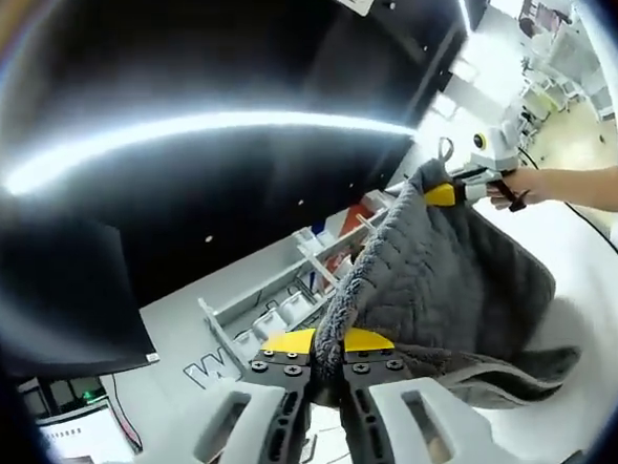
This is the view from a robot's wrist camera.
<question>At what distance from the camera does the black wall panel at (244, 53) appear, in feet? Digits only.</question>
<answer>4.5</answer>
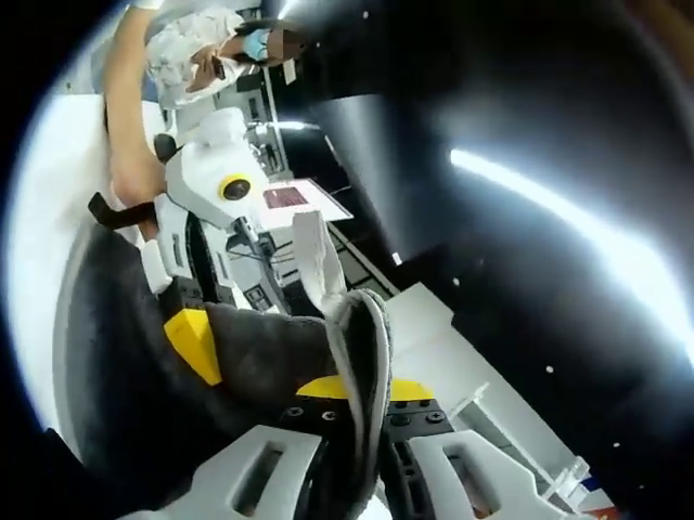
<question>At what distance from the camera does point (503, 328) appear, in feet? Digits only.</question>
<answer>7.3</answer>
